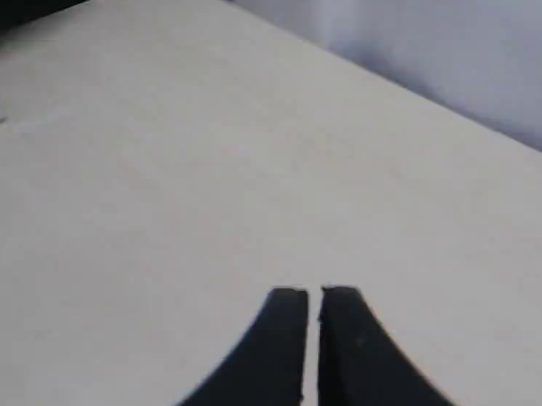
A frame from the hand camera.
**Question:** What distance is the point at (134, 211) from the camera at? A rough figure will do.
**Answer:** The camera sees the point at (134, 211) at a depth of 0.62 m.

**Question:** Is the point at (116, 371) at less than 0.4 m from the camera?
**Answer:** no

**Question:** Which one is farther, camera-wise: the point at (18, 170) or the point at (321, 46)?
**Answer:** Seen from the camera, of the point at (18, 170) and the point at (321, 46) the further one is the point at (321, 46).

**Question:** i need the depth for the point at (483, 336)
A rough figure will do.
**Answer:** The point at (483, 336) appears at a camera distance of 0.52 m.

